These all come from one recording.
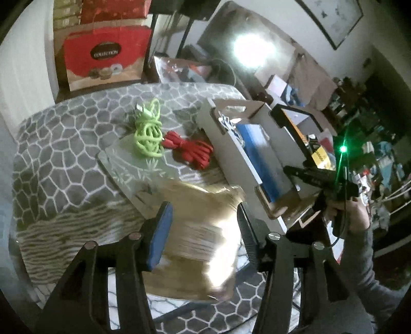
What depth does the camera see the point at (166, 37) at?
Somewhere near 777 millimeters.

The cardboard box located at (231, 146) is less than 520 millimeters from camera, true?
yes

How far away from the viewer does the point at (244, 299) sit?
Looks like 179 millimeters.

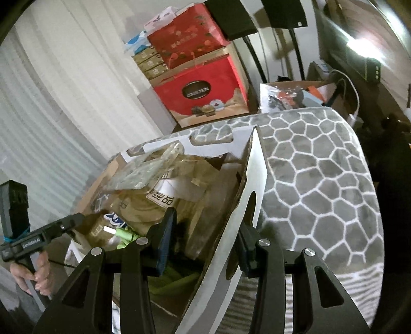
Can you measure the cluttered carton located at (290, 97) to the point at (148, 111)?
It comes to 607 millimeters.

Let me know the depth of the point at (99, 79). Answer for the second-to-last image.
Around 458 millimeters.

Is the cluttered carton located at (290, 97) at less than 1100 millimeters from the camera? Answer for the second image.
yes

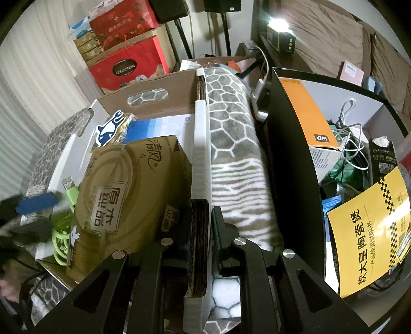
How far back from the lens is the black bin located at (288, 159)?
It's roughly 153 millimeters from the lens.

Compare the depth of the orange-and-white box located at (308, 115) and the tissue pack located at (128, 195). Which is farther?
The farther one is the orange-and-white box.

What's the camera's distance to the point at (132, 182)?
The camera is 97 millimeters from the point at (132, 182).

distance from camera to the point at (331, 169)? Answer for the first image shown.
416 millimeters.

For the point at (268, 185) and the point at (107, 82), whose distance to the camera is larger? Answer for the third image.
The point at (107, 82), it's more distant.

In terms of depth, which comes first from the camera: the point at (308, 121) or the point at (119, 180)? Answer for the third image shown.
The point at (119, 180) is in front.

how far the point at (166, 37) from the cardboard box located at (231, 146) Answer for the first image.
Around 1035 millimeters, point to point.

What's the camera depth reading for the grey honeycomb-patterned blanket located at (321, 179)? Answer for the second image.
It's 137 millimeters away.

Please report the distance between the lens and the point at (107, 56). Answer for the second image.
About 413 millimeters from the camera.

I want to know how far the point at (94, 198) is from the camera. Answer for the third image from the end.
The point at (94, 198) sits about 175 millimeters away.

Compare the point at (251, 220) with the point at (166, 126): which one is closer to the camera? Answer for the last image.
The point at (251, 220), it seems.

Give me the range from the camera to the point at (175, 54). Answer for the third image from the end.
Roughly 937 millimeters from the viewpoint.

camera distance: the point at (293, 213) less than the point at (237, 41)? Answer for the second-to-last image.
yes

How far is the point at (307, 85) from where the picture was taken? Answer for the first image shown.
Somewhere near 1200 millimeters.

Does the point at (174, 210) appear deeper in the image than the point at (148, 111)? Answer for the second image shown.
no

